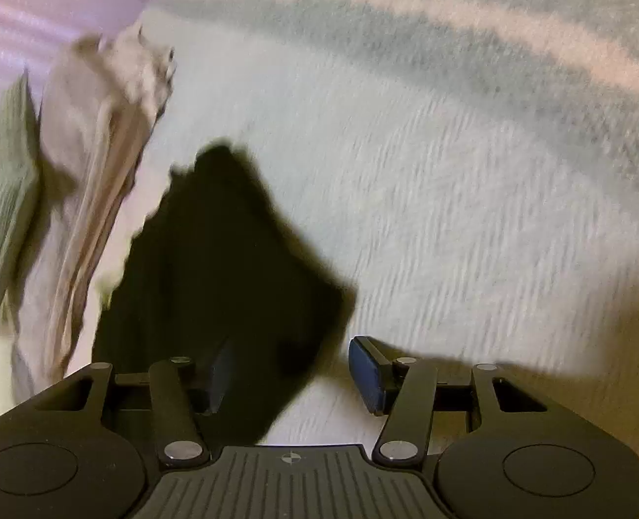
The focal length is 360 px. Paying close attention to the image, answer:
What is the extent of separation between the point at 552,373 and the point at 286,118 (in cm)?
20.7

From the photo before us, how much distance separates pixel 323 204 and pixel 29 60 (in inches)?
52.50

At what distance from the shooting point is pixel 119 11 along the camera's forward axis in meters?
0.938

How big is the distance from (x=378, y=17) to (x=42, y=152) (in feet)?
1.838

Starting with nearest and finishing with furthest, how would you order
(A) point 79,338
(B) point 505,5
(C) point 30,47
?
(B) point 505,5 → (A) point 79,338 → (C) point 30,47

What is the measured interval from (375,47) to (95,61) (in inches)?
21.48

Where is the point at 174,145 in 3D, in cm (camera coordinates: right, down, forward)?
(-15.2, -12.2, 35.2)

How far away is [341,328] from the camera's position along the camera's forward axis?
173 mm

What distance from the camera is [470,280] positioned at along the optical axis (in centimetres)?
13.3

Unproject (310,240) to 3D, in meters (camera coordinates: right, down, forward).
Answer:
(-0.005, -0.010, 0.195)

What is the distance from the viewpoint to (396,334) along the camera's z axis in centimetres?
15.1

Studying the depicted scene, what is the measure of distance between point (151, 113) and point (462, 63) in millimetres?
432

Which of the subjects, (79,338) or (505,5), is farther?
(79,338)

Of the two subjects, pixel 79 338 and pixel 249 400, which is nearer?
pixel 249 400

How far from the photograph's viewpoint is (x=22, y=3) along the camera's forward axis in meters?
0.659

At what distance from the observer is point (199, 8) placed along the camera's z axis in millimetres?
397

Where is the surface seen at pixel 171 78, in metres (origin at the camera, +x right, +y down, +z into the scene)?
(-0.187, -0.237, 0.404)

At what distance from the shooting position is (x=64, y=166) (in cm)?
45.1

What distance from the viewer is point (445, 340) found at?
0.136 meters

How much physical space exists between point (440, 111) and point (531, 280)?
0.084 meters

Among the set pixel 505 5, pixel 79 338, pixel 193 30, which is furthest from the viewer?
pixel 79 338

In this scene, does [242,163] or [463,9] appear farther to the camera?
[242,163]

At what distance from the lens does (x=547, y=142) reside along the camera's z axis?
0.382 ft
